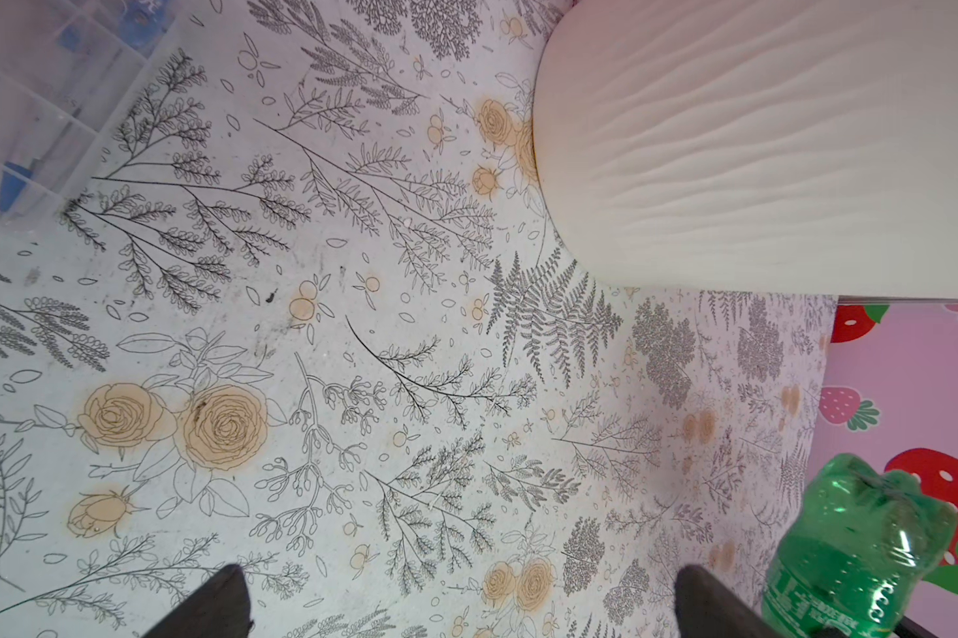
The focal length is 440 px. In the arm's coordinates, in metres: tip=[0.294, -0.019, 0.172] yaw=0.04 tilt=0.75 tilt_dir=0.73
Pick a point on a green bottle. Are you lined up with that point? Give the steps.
Green bottle: pixel (869, 537)
Going straight down, the gripper lands at: (274, 441)
Gap right in the image ≈ 0.263 m
Gap up in the image ≈ -0.053 m
Image right, in the arm's axes = (cos(yaw), sin(yaw)) = (cos(0.04), sin(0.04)) = (0.999, 0.040)
Image up, in the arm's axes = (-sin(yaw), cos(yaw)) = (-0.040, 0.999)
Move = gap right * image right + gap up * image up = 0.263 * (0.999, 0.040) + (-0.053) * (-0.040, 0.999) = (0.265, -0.042) m
New position = tip + move = (0.294, -0.019) + (0.265, -0.042) = (0.559, -0.061) m
Distance to move = sqrt(0.265^2 + (-0.042)^2) = 0.268 m
Lined up (within 0.02 m)? 0.268 >= 0.02, so no
